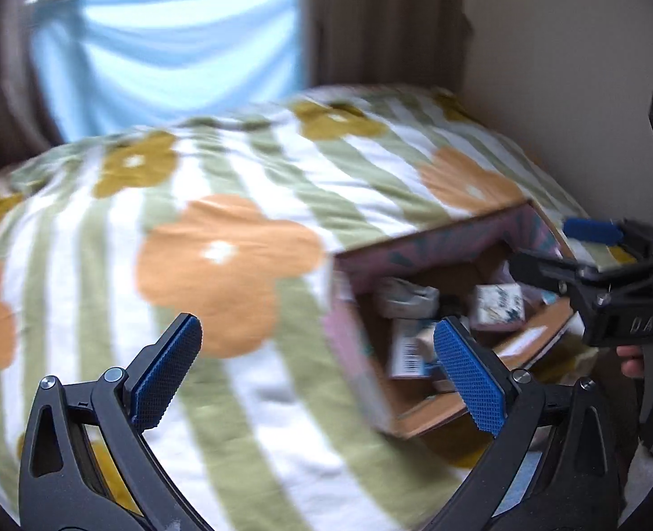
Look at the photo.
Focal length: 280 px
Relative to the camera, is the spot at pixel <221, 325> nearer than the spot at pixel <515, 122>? Yep.
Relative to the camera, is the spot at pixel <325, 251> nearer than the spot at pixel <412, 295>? Nope.
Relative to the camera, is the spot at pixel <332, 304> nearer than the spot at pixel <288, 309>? Yep.
